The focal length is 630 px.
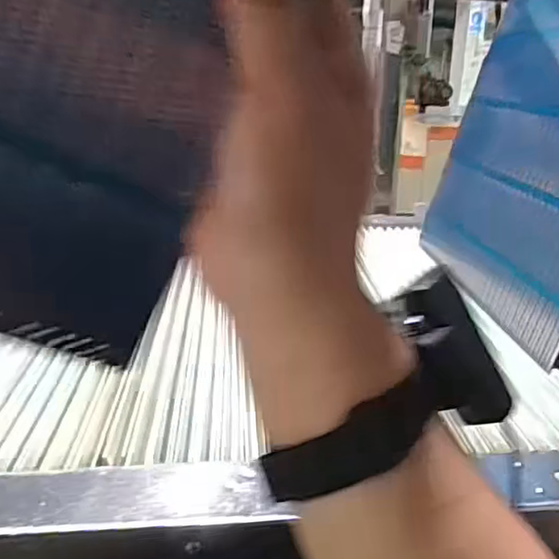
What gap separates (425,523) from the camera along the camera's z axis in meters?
0.22

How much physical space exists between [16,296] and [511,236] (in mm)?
644

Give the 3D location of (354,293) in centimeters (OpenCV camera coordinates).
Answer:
(2.8, 0.6, 22.8)

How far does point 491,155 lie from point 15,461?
647 mm

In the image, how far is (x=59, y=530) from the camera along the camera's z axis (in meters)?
0.35

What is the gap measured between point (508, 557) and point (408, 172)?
193.4 cm

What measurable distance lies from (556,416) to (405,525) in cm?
31.7

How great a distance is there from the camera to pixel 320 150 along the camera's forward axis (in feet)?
0.72

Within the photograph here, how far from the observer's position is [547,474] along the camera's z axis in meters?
0.39

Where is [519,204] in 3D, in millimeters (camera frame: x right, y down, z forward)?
(275, -82, 715)

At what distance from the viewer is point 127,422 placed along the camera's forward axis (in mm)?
469

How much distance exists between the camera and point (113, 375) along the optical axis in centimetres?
52.6

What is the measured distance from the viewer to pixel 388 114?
1.18 m

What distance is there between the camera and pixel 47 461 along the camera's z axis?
42.3cm

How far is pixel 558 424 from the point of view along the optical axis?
47.3cm

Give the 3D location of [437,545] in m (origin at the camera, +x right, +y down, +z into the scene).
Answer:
(0.059, 0.099, 0.220)

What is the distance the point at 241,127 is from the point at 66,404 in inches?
13.41

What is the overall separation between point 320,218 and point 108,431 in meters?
0.30
